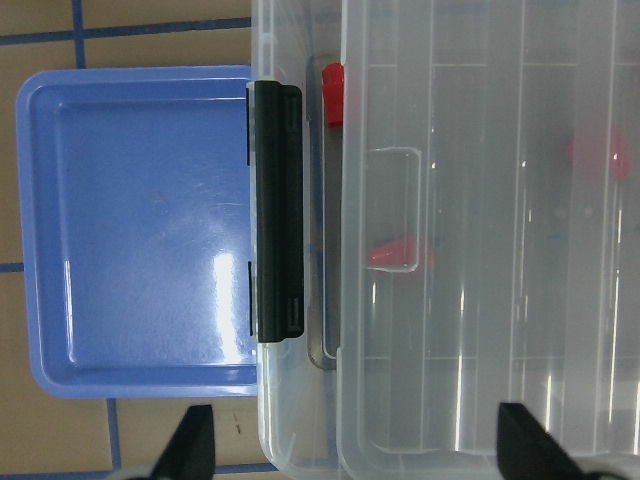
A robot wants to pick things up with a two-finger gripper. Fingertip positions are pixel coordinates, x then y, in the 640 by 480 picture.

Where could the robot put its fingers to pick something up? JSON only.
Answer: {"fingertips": [[314, 114], [368, 105]]}

